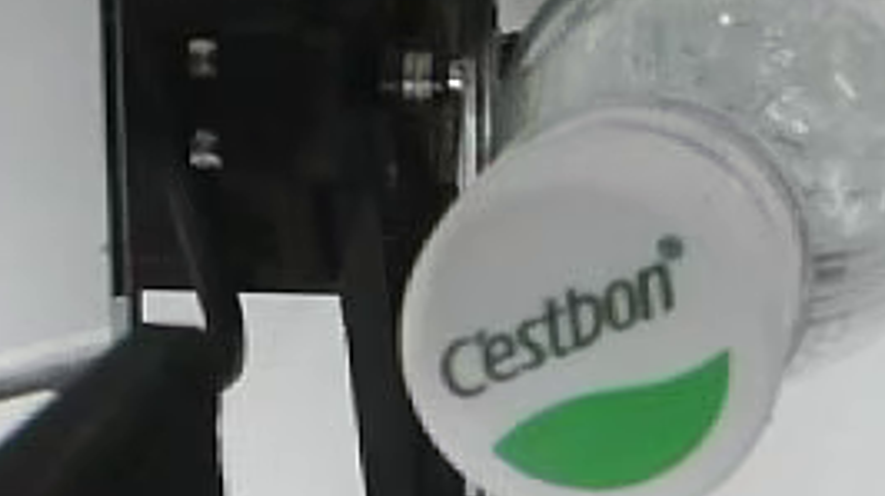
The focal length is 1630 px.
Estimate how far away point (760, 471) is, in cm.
33.0
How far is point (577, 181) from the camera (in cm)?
13.1
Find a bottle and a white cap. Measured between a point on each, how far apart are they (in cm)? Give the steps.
Bottle: at (643, 201), depth ≈ 13.0 cm
White cap: at (607, 291), depth ≈ 13.1 cm
Offset across the image ≈ 0.8 cm
Depth offset = 13.1 − 13.0 = 0.1 cm
Distance = √(offset across the image² + depth offset²) = √(0.8² + 0.1²) = 0.8 cm
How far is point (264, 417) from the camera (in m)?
0.355
